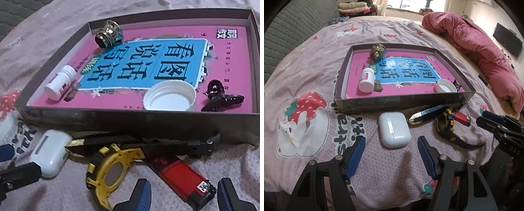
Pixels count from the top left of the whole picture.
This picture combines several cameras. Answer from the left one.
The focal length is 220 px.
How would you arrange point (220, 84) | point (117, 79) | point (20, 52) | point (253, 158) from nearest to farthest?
point (253, 158) → point (220, 84) → point (117, 79) → point (20, 52)

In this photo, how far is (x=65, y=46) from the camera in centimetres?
36.1

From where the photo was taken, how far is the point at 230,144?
170 mm

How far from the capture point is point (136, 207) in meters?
0.092

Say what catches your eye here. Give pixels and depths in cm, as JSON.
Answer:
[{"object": "white earbud case", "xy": [50, 151], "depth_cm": 22.1}, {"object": "black hair clip", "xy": [221, 99], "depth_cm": 17.9}, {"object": "red lighter", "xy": [183, 180], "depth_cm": 16.3}, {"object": "yellow-black watch", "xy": [111, 173], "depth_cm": 17.4}, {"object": "shallow dark tray", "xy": [152, 122], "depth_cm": 18.4}]

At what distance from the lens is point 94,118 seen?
0.210m

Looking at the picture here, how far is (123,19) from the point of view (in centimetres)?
37.5

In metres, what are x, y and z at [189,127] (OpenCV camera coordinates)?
(0.049, 0.018, 0.172)

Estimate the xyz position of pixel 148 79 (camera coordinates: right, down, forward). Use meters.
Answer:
(0.021, -0.031, 0.255)

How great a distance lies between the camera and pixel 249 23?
0.278m

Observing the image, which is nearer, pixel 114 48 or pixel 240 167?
pixel 240 167

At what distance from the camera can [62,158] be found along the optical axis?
222 millimetres

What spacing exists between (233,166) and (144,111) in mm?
88

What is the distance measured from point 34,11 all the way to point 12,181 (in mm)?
855

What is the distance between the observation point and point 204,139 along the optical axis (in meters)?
0.178

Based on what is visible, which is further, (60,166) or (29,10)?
(29,10)

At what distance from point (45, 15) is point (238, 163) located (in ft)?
2.371

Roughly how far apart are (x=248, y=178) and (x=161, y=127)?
0.086 metres
